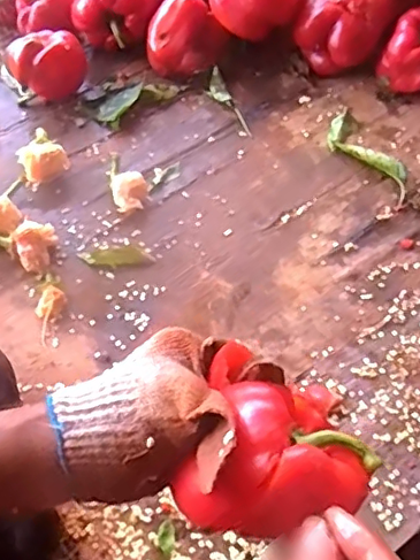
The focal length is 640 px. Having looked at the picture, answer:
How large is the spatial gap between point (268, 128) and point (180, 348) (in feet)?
1.407

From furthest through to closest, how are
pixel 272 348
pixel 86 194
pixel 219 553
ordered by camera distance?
pixel 86 194, pixel 272 348, pixel 219 553

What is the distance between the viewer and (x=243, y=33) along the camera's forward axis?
29.05 inches

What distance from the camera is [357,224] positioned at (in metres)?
0.654

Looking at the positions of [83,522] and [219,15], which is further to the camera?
[219,15]

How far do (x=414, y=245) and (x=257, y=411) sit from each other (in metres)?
0.369

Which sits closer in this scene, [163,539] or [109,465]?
[109,465]

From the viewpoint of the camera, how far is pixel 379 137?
0.720 m

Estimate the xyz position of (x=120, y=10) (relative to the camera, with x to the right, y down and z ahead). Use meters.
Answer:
(-0.109, -0.328, 0.753)

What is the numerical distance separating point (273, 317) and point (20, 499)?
31.0 centimetres

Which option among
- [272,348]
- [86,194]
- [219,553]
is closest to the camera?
[219,553]

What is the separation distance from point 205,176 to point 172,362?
0.368 metres

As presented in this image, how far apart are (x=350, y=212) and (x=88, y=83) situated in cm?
36.3

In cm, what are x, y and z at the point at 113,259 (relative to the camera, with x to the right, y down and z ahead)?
(-9.6, -2.1, 62.8)

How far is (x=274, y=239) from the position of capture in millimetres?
644

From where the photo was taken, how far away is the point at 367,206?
0.666 metres

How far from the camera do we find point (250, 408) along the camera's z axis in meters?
0.331

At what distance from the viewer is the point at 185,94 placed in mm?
758

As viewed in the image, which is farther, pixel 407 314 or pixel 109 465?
pixel 407 314

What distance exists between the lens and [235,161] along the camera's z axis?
0.701 m

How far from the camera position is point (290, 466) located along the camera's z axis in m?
0.310

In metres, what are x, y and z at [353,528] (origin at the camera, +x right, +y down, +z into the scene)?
(0.064, 0.111, 0.303)

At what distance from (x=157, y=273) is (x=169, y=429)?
30.3cm
